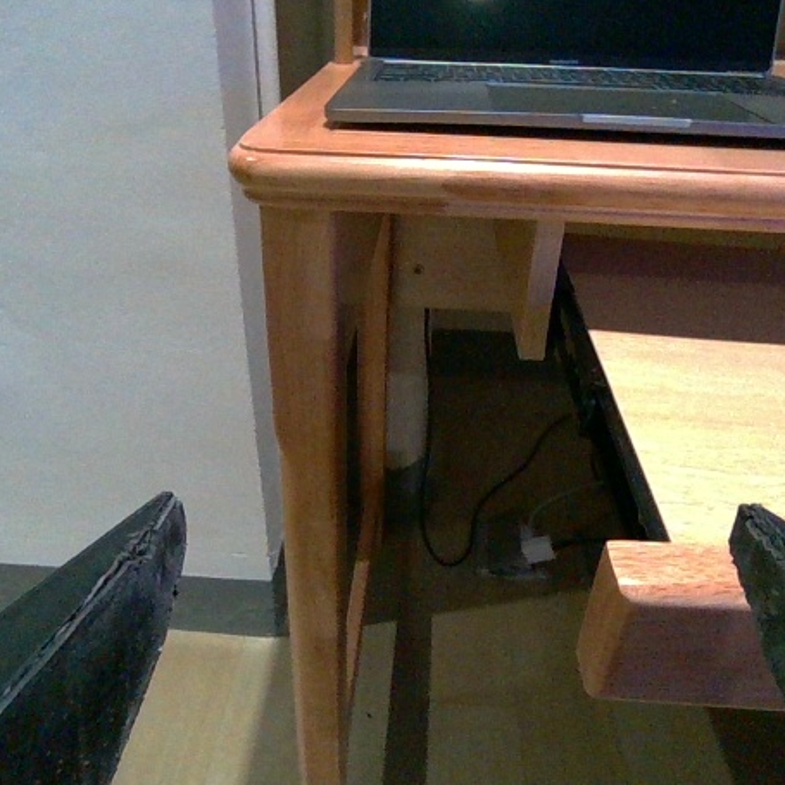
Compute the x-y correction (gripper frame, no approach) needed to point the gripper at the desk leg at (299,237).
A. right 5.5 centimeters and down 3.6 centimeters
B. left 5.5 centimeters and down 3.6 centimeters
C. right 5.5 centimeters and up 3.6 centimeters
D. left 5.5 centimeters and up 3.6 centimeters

B. left 5.5 centimeters and down 3.6 centimeters

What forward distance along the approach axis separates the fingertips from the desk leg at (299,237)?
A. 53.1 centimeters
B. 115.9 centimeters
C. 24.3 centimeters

C. 24.3 centimeters

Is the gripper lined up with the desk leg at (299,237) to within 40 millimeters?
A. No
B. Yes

A. No

